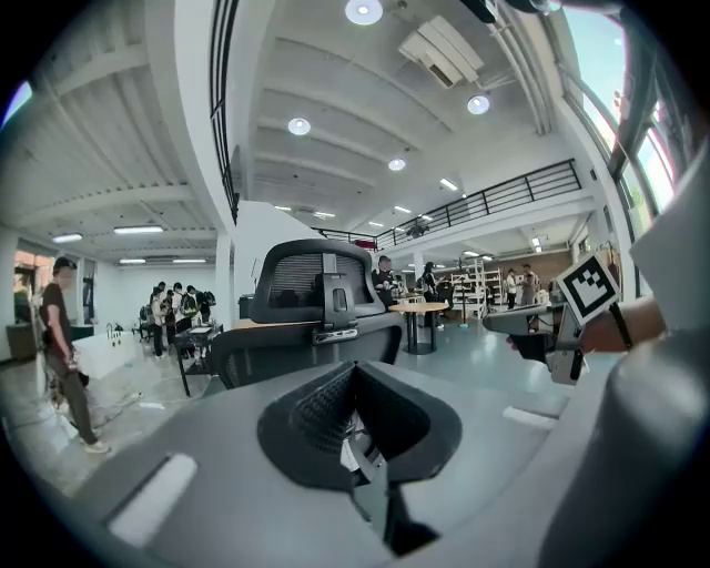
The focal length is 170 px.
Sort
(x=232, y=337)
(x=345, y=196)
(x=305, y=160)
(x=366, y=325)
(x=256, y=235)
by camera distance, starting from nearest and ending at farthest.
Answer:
(x=232, y=337) < (x=366, y=325) < (x=256, y=235) < (x=305, y=160) < (x=345, y=196)

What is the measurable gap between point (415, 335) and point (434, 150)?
6.086 metres

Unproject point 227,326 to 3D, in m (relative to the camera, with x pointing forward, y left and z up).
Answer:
(2.392, 2.151, -0.776)

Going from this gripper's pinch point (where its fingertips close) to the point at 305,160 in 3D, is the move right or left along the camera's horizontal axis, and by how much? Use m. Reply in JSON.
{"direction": "left", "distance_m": 1.743}

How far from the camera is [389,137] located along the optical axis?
4.257 meters

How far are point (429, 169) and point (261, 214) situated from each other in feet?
20.091

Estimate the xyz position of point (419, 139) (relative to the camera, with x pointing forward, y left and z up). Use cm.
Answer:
(422.2, -208.7, 456.8)

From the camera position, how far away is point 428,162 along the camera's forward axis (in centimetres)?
516.9

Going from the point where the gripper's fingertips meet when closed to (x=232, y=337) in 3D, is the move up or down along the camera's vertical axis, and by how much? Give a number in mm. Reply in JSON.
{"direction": "down", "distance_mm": 63}

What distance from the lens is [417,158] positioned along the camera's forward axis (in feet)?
16.677

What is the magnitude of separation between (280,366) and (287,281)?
0.644 feet

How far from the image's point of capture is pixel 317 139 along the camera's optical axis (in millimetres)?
4233

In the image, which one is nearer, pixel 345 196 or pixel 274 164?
pixel 274 164

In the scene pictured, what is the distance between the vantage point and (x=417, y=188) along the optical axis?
634.7cm

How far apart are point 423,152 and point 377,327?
679.5 cm

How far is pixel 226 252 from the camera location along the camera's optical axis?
271.7 centimetres

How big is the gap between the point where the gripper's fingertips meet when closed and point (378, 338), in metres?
0.368

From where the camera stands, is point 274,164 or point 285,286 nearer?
point 285,286

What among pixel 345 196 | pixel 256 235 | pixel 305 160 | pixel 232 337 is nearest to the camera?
pixel 232 337

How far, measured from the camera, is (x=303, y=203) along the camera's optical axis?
7.423 meters

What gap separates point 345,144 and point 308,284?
19.966 feet

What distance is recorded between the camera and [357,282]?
45.6cm

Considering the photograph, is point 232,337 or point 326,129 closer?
point 232,337

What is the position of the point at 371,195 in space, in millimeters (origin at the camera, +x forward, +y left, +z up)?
(7283, -753, 3981)

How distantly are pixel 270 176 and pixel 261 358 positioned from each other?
728.9 cm

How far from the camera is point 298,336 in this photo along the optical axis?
1.038ft

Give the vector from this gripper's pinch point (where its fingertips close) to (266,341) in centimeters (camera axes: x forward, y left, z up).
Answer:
(19.1, 18.4, -6.7)
